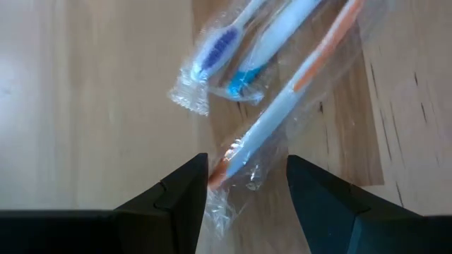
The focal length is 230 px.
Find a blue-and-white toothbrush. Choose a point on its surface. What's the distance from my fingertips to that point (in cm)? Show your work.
Where the fingertips would meet: pixel (248, 168), depth: about 11.0 cm
Blue-and-white toothbrush: pixel (256, 57), depth: about 11.4 cm
Forward = object depth - fingertip depth = 11.4 - 11.0 = 0.4 cm
Right of the fingertips: about 0.5 cm
Down from the fingertips: about -5.5 cm
Total distance = sqrt(forward^2 + right^2 + down^2) = sqrt(0.4^2 + 0.5^2 + (-5.5)^2) = 5.5 cm
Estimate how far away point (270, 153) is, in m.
0.11
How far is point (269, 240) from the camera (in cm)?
10.7
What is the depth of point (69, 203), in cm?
11.6
